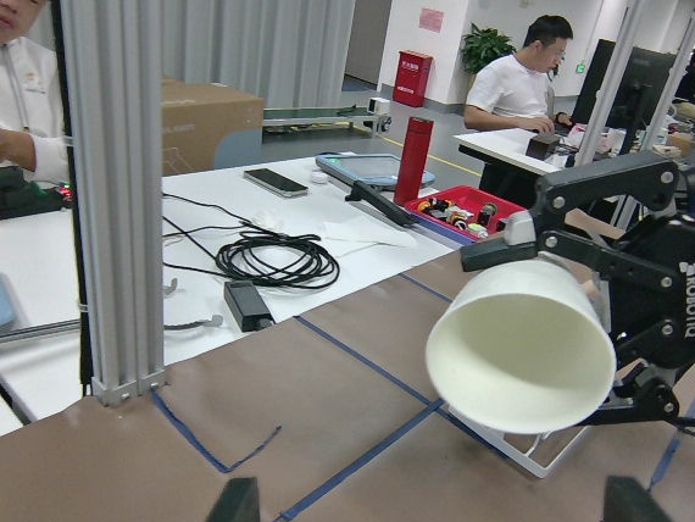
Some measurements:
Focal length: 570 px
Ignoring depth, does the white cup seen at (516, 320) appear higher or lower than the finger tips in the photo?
The white cup seen at (516, 320) is higher in the photo.
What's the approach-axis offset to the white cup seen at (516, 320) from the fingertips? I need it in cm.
About 15.9 cm.
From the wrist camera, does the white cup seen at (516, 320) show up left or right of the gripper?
Pretty sure it's right.
